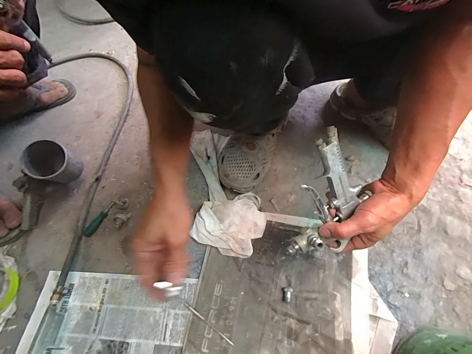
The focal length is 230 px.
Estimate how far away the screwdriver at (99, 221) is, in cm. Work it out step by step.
Edges: (115, 202), (84, 236)
Actual size across the view: about 10.3 cm
Size in the image = sqrt((115 - 84)^2 + (236 - 202)^2) = 46 px
Depth = focal length * actual size / size in the image = 230 * 10.3 / 46 = 51.5 cm
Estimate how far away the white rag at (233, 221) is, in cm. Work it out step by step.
Edges: (192, 225), (266, 225)
Actual size across the view: about 15.2 cm
Size in the image = 266 - 192 = 74 px
Depth = focal length * actual size / size in the image = 230 * 15.2 / 74 = 47.2 cm
